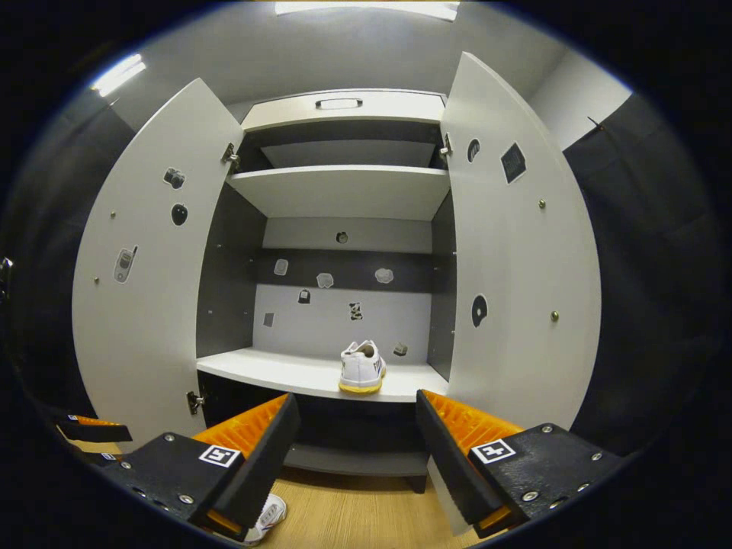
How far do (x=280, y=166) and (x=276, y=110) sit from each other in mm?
229

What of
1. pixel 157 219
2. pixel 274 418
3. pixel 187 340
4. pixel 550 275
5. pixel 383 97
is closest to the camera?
pixel 274 418

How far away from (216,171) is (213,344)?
0.43 meters

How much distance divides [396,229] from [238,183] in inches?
17.42

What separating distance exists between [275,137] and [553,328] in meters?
0.70

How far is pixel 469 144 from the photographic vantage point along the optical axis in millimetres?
310

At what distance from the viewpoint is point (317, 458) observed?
1.096 feet

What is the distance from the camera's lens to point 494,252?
262 mm

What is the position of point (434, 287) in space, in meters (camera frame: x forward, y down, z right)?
(0.611, 0.036, 0.176)

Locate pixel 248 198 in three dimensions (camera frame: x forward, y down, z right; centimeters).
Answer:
(56.5, -23.0, -30.6)

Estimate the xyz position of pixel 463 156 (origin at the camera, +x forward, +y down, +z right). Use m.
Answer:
(0.339, -0.221, 0.164)

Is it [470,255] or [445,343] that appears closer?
[470,255]

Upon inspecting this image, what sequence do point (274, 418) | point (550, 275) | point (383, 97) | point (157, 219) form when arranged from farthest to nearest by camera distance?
point (383, 97) > point (157, 219) > point (550, 275) > point (274, 418)

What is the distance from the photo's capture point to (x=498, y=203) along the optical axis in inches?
9.75

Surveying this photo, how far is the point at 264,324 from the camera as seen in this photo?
2.092ft

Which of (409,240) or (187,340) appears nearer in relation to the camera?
(187,340)

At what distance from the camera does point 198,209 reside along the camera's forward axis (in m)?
0.38

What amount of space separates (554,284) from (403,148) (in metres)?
0.57

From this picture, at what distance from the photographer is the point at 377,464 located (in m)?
0.33

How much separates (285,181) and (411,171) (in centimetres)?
27.5

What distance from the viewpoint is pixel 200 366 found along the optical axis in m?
0.37

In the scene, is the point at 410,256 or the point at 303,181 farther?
the point at 410,256

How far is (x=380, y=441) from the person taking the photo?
42.1cm
